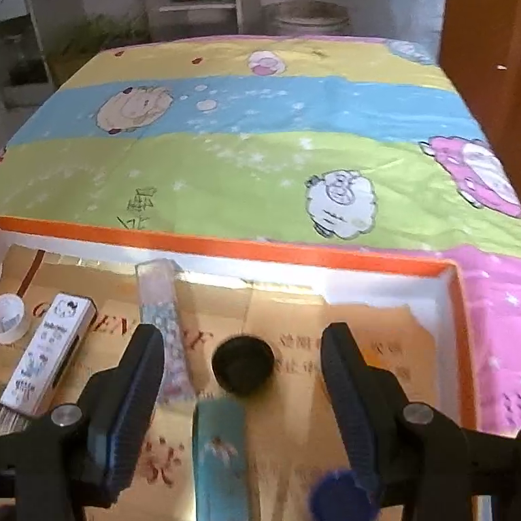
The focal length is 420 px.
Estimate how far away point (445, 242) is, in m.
0.253
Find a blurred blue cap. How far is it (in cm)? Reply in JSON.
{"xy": [341, 499], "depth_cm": 13.9}
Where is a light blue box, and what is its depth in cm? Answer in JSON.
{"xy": [223, 479], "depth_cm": 15.0}
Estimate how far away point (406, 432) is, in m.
0.073
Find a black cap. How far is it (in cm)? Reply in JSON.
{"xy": [243, 362], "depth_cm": 19.1}
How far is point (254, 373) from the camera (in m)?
0.187
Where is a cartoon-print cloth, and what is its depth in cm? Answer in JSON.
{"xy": [249, 132], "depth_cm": 36.4}
